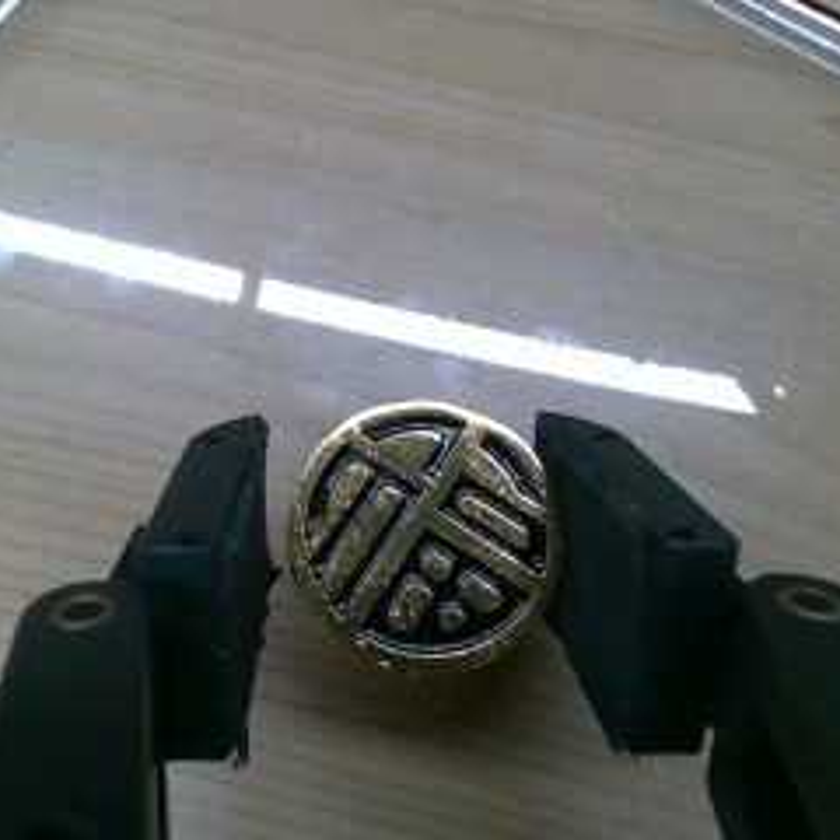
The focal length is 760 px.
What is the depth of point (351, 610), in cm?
8.2
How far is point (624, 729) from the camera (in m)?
0.07
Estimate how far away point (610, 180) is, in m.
0.14
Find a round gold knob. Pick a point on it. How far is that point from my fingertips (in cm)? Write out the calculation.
Where the fingertips would meet: pixel (394, 464), depth ≈ 11.2 cm
Round gold knob: pixel (425, 554), depth ≈ 8.3 cm
Ahead = object depth − fingertip depth = 8.3 − 11.2 = -2.9 cm
Right of the fingertips ≈ 0.1 cm
Down from the fingertips ≈ 0.8 cm
Total distance = √(ahead² + right² + down²) = √((-2.9)² + 0.1² + 0.8²) = 3.0 cm
